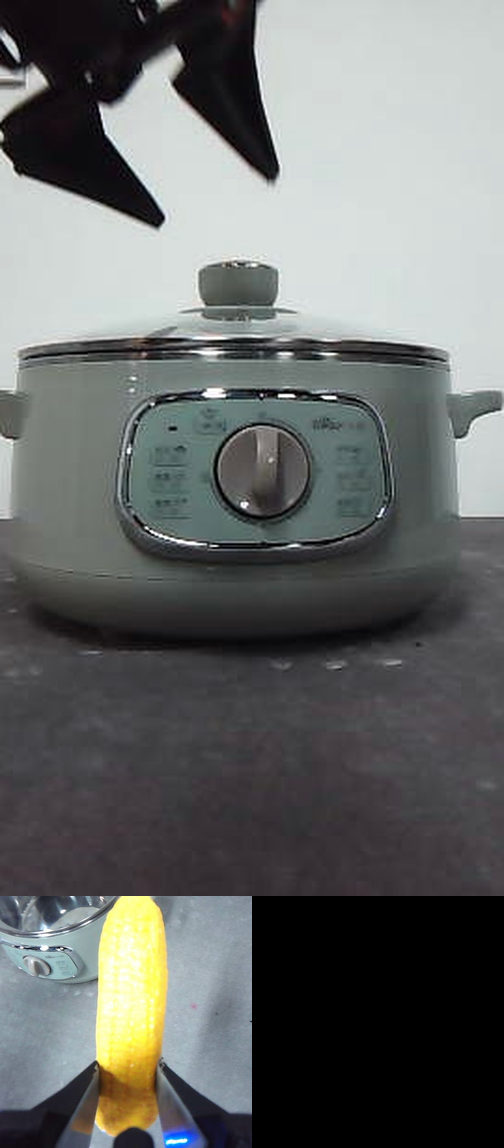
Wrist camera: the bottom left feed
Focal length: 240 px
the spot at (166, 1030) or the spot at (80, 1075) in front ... The spot at (80, 1075)
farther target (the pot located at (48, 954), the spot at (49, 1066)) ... The spot at (49, 1066)
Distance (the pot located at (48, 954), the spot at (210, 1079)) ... 28.7 centimeters
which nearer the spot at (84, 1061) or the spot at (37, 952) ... The spot at (37, 952)
